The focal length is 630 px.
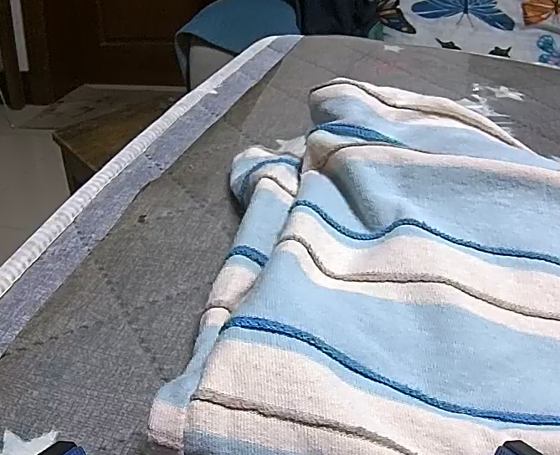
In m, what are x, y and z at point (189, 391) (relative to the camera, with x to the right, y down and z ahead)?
(-0.023, 0.041, 0.154)

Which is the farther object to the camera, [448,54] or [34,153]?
[34,153]

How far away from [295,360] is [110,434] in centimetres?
6.0

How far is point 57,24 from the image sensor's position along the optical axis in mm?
2343

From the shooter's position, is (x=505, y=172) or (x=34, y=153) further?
(x=34, y=153)

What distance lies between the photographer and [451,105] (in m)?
0.281

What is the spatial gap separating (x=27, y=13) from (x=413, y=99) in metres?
2.381

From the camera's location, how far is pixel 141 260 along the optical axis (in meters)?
0.245

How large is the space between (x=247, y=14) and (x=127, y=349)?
118.9cm

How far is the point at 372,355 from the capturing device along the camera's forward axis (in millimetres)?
168

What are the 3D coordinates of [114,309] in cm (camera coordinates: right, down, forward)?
(-6.0, 2.8, 21.9)

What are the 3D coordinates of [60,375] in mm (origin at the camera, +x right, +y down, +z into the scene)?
(-71, 46, 189)

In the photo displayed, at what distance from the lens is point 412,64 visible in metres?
0.490

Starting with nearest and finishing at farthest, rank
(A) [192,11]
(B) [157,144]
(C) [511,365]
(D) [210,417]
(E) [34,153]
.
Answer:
(D) [210,417], (C) [511,365], (B) [157,144], (E) [34,153], (A) [192,11]

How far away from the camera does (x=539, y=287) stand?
0.655ft

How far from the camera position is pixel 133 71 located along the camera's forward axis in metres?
2.525

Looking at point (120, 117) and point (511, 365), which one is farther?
point (120, 117)

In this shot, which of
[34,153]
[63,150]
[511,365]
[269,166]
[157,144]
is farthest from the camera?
[34,153]

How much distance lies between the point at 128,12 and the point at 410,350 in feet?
8.188

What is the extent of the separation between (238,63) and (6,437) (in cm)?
37.5

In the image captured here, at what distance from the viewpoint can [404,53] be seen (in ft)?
1.706

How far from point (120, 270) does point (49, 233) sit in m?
0.048

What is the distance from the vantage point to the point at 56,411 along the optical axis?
6.91 inches
